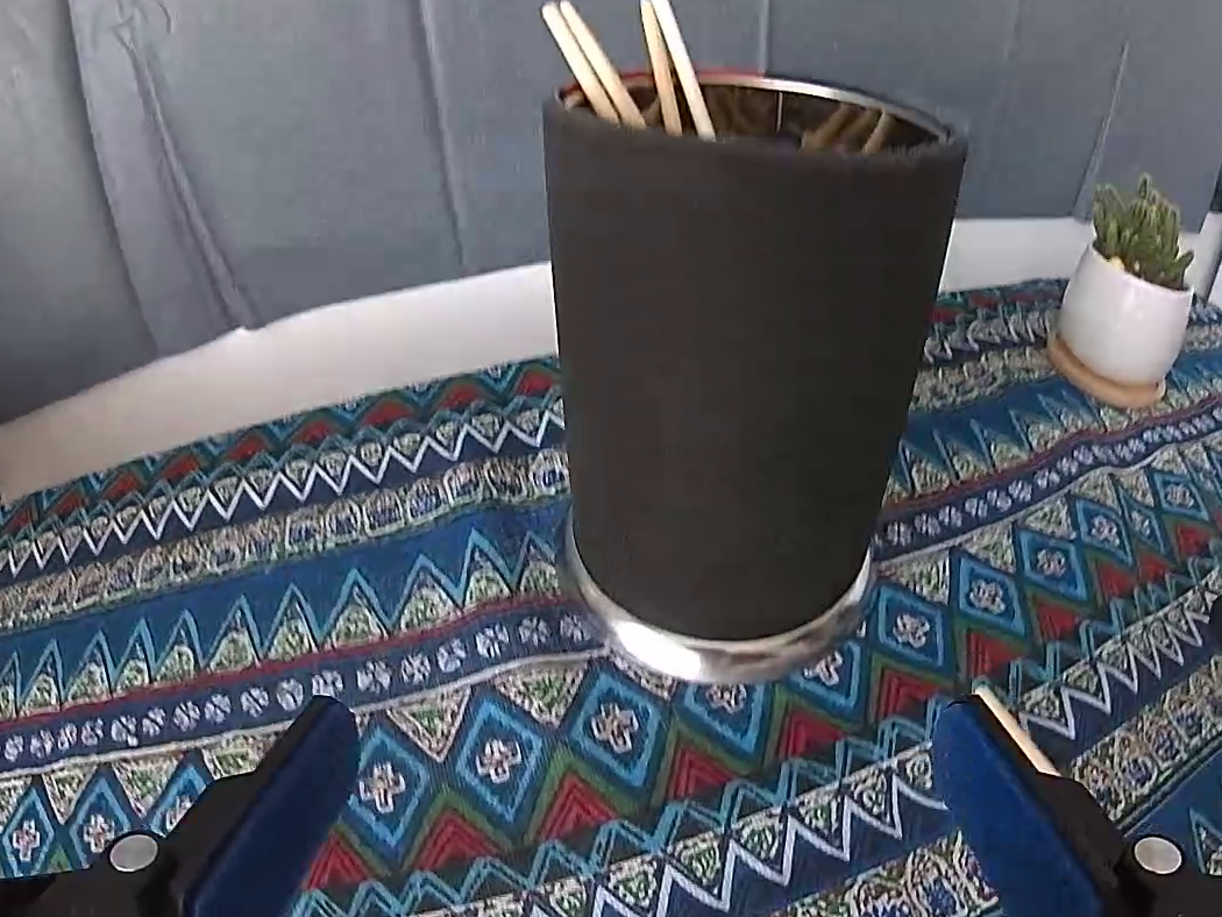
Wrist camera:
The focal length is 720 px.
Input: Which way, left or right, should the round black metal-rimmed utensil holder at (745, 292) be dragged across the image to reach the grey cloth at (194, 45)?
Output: left
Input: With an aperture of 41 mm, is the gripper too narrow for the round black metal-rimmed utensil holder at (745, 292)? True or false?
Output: true
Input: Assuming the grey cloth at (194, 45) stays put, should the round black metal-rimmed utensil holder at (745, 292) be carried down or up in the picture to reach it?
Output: up
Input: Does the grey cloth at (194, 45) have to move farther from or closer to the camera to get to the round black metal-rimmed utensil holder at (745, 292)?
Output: closer
